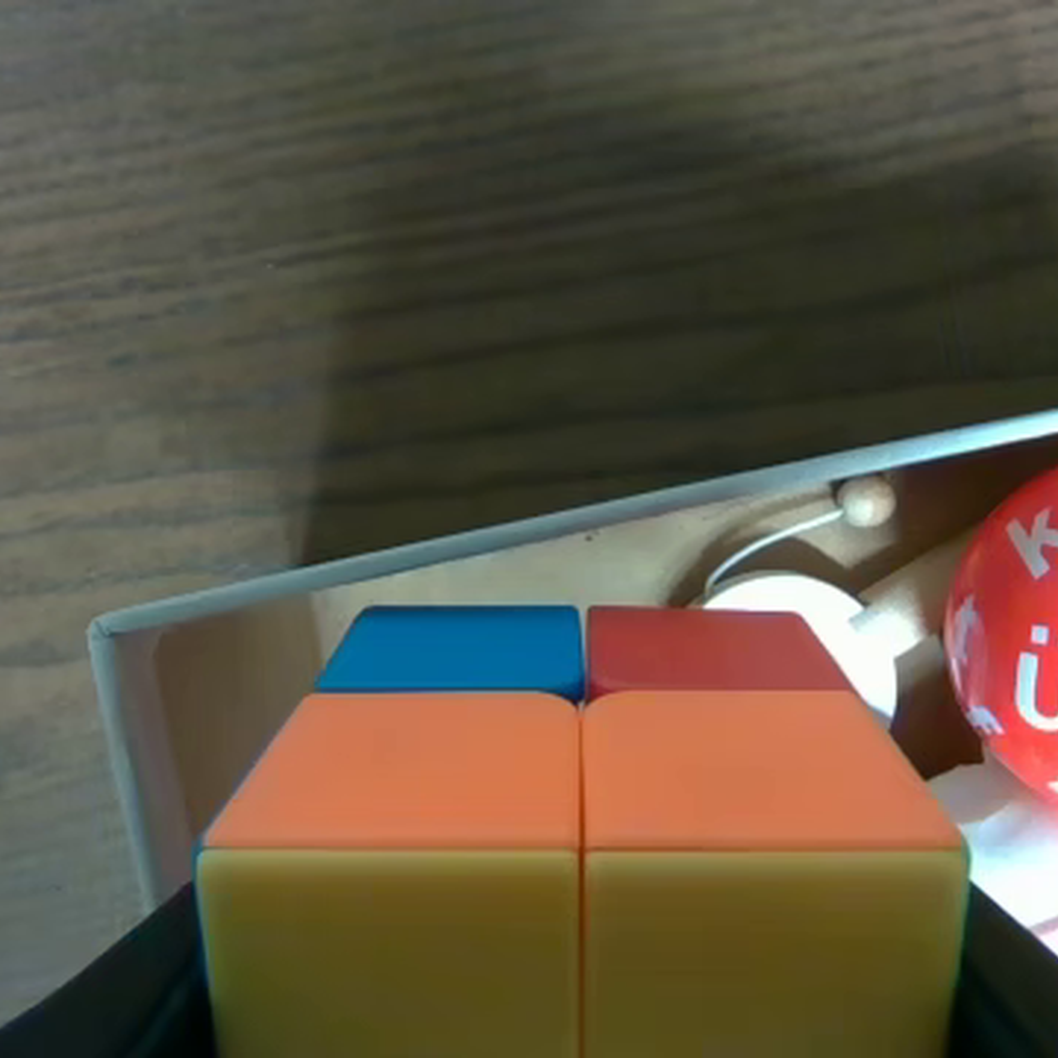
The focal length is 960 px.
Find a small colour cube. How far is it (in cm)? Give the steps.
Pixel: (389, 862)
Edge pixels: (198, 875), (577, 875)
Size in the image = 577 - 198 = 379 px
True size ~ 2.6 cm
Depth = focal length * true size / size in the image = 960 * 2.6 / 379 = 6.6 cm
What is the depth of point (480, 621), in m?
0.11
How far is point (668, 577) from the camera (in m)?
0.20
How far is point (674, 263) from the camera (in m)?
0.21
